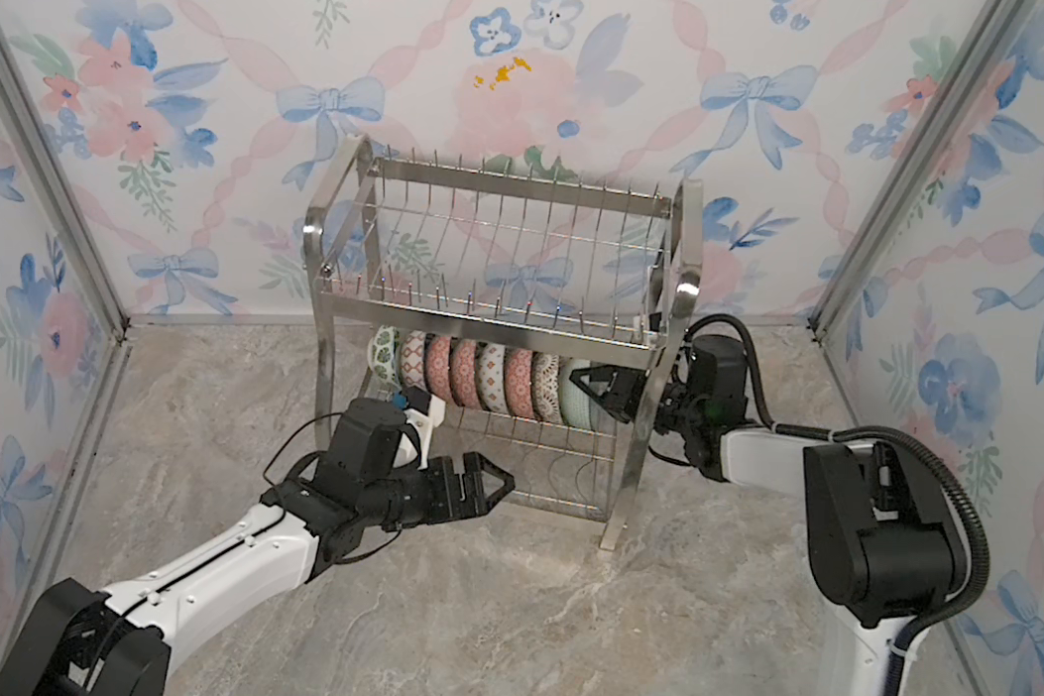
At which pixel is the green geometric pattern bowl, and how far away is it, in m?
(492, 355), 1.017 m
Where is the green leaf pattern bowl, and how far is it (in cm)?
(383, 382), 104.2 cm
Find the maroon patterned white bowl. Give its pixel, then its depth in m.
(546, 365), 1.006 m
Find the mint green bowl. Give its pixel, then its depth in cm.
(579, 408), 99.1 cm
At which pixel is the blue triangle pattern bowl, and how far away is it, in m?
(412, 344), 1.027 m
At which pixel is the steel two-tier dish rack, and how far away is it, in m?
(537, 310), 1.270 m
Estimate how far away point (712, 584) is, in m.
0.950
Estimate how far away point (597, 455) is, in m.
1.028
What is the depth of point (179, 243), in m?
1.152
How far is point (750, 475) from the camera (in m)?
0.751
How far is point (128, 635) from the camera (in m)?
0.450
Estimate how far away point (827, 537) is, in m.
0.589
